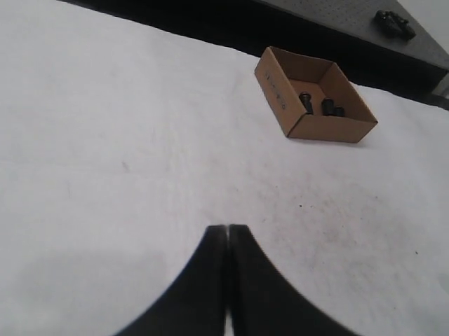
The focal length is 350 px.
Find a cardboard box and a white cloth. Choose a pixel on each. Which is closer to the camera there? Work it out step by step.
Cardboard box: pixel (287, 82), depth ~ 50.1 cm
White cloth: pixel (142, 139), depth ~ 39.0 cm
Compare the depths: 39.0 < 50.1
Answer: white cloth
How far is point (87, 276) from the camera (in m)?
0.275
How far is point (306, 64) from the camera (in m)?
0.613
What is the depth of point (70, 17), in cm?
48.5
